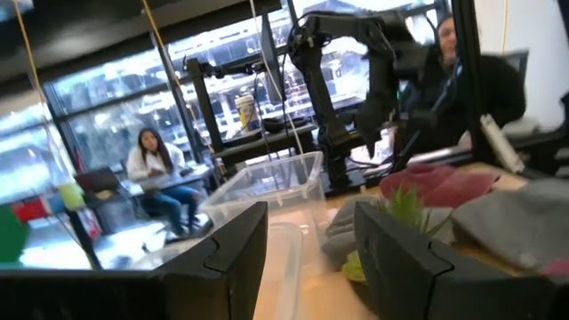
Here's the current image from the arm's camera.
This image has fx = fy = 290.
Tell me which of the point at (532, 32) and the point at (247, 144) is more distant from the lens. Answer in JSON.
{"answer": "point at (532, 32)"}
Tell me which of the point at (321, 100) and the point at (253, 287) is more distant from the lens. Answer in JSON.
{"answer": "point at (321, 100)"}
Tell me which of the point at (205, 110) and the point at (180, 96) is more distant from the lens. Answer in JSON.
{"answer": "point at (180, 96)"}
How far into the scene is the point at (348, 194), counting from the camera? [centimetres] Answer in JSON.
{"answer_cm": 74.0}
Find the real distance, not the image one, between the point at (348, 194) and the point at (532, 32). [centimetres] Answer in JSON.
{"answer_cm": 278.9}
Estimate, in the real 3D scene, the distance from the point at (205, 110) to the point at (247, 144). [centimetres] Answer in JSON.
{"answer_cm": 21.7}
